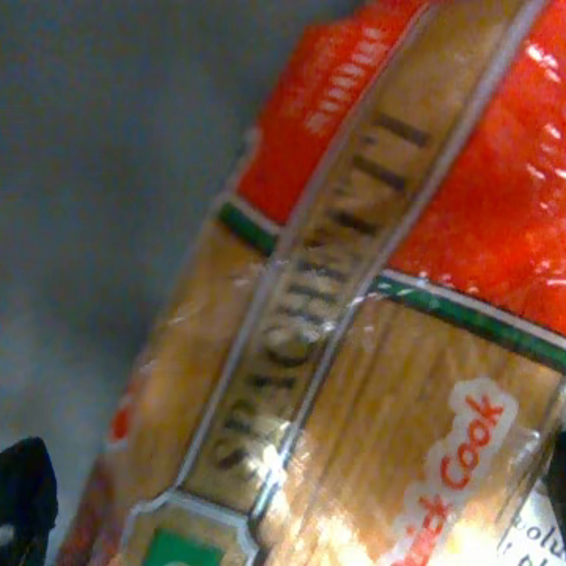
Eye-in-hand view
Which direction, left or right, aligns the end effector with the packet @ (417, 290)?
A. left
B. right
B
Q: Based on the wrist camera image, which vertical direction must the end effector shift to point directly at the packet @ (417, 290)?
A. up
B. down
A
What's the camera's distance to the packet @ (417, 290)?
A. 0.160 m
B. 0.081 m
B
